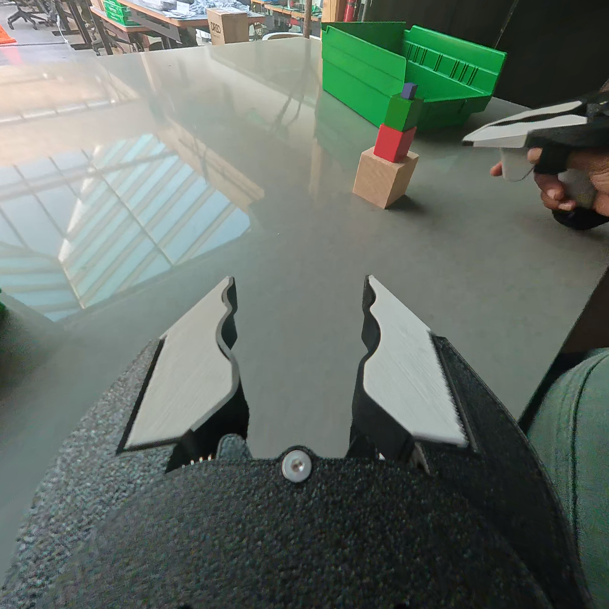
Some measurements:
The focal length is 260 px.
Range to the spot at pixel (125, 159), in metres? 0.359 metres.
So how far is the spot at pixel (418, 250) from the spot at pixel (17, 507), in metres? 0.359 metres.
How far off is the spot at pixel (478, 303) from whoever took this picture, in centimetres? 24.2 centimetres.
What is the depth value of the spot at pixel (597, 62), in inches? 91.3 inches.
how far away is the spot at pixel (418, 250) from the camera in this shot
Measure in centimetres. 28.2 centimetres.
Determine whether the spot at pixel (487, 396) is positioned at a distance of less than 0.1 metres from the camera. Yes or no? Yes.
